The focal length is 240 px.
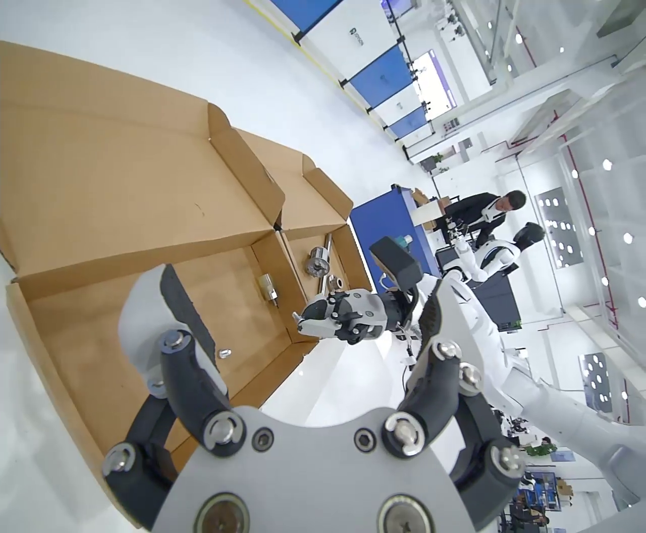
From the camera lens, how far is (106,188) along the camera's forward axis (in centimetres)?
24.0

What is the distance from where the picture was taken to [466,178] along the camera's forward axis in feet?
22.474

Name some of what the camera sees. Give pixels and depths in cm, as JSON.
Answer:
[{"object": "tiny silver nut", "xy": [225, 353], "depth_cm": 33.0}]

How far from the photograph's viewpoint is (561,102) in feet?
17.115

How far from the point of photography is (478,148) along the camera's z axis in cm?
655.7

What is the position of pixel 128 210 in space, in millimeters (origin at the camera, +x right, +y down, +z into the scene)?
(-194, -64, 245)

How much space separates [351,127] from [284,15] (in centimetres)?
163.8

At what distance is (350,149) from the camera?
11.092ft

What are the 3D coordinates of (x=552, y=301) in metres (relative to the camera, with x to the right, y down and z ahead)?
(5.926, 0.721, 5.654)

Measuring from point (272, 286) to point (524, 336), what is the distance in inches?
310.87

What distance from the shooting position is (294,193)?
0.581 m

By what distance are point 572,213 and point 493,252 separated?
574.8 centimetres

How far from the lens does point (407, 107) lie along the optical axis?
502.9 centimetres

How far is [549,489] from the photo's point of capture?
463.5 centimetres

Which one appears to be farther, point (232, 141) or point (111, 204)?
point (232, 141)

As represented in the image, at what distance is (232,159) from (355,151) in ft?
11.632

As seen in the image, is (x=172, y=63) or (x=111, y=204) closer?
(x=111, y=204)

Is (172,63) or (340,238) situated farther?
(172,63)
